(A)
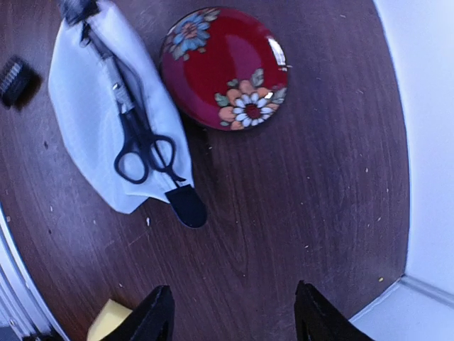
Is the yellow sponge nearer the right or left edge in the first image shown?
left

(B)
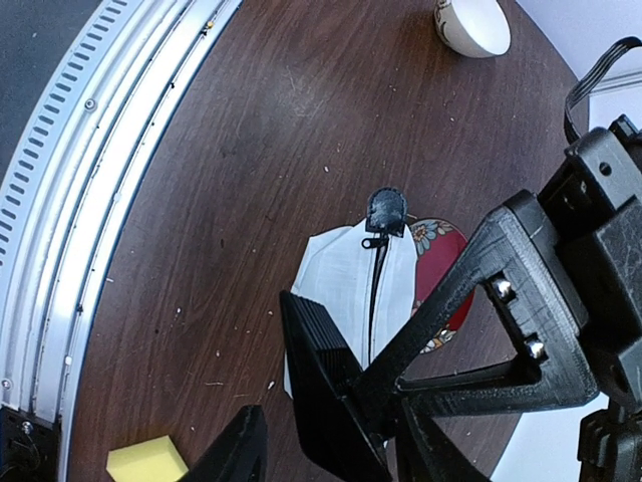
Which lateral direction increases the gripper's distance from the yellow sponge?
right

